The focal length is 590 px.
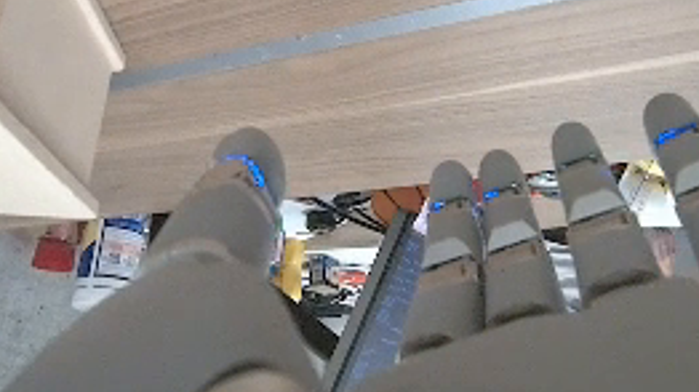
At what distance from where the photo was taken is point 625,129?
1.588ft

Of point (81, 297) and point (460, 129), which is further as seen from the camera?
point (81, 297)

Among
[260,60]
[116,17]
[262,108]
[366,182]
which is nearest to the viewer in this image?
[116,17]

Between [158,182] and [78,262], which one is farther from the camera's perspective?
[78,262]

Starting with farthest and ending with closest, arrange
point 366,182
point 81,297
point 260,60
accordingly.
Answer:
1. point 81,297
2. point 366,182
3. point 260,60

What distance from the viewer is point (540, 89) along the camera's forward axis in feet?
1.427

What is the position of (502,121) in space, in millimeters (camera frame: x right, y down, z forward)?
(130, -58, 487)

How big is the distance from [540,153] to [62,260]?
0.963 meters

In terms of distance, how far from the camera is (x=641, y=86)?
0.423 m

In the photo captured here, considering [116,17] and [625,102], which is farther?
[625,102]

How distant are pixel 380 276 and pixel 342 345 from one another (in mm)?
88

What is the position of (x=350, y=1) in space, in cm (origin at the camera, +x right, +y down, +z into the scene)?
(0.2, -10.9, 35.3)

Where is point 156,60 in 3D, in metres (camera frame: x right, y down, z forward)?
(-0.136, -0.089, 0.423)

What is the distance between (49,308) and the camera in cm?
126.0

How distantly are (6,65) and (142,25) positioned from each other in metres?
0.115

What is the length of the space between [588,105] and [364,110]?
7.00 inches

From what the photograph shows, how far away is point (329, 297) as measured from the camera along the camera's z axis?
5.537 ft

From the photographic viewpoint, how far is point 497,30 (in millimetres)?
370

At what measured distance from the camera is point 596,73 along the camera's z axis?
410mm

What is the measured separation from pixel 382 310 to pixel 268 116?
0.338 m

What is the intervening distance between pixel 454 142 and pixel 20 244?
1.011m

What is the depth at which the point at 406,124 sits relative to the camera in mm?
496

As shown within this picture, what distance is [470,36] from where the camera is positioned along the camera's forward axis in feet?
1.236
